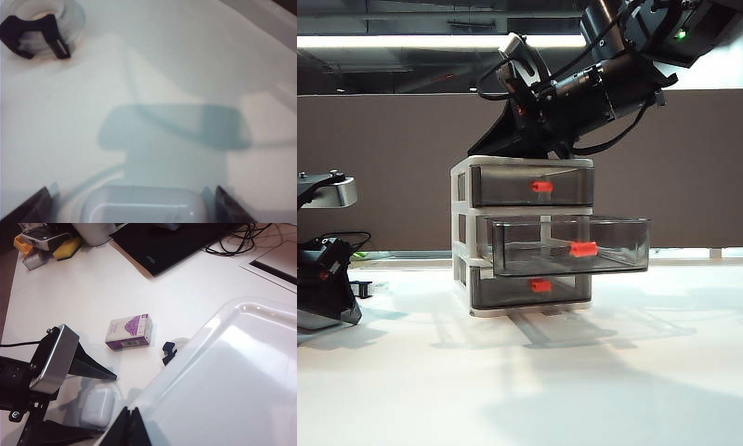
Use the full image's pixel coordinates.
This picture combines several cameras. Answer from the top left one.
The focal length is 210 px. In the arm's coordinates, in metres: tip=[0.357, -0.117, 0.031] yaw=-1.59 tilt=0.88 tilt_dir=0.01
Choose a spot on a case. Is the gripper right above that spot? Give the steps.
Case: pixel (144, 204)
Going straight down, the gripper lands at: (131, 196)
Error right in the image ≈ 0.006 m
Error up in the image ≈ -0.004 m
Image right, in the arm's axes = (cos(yaw), sin(yaw)) = (cos(-1.59), sin(-1.59)) = (-0.019, -1.000)
Image up, in the arm's axes = (-sin(yaw), cos(yaw)) = (1.000, -0.019)
Move = error right · image right + error up · image up = 0.006 · (-0.019, -1.000) + (-0.004) · (1.000, -0.019) = (-0.004, -0.006) m
New position = tip + move = (0.357, -0.117) + (-0.004, -0.006) = (0.353, -0.123) m
Distance to move = √((-0.004)² + (-0.006)²) = 0.007 m
Lined up (within 0.02 m)? 0.007 < 0.02, so yes
